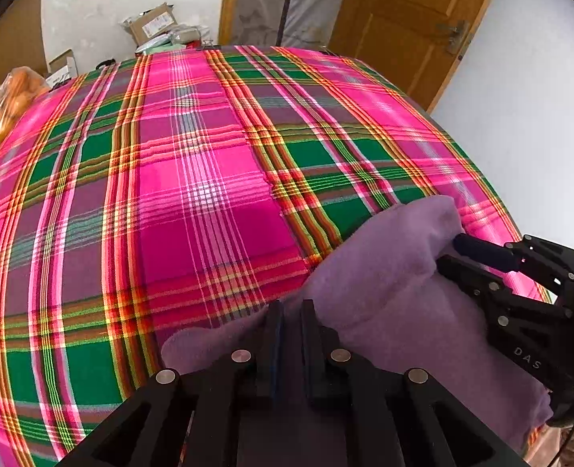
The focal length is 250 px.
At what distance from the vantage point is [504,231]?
22.2 centimetres

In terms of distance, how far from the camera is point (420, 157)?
10.08 inches

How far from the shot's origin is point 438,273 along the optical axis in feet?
0.54

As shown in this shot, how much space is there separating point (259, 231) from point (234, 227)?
16mm

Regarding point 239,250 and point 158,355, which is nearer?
point 158,355

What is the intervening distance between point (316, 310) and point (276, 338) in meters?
0.05

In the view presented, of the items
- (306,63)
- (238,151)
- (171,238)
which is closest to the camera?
(171,238)

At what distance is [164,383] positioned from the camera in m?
0.06

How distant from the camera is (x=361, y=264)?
5.72 inches

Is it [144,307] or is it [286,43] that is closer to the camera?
[144,307]

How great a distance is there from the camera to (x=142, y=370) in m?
0.10

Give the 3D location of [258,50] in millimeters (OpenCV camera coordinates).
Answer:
(-57, -356, 383)

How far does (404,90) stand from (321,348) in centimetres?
123.1

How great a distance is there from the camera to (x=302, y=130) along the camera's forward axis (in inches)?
9.13

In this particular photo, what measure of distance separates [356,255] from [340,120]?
18.1 centimetres

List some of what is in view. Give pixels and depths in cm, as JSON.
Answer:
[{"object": "purple fleece cloth", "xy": [387, 273], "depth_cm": 14.7}]

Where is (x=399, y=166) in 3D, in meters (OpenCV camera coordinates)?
(0.116, -0.071, 0.232)

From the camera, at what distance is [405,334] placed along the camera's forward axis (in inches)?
5.19
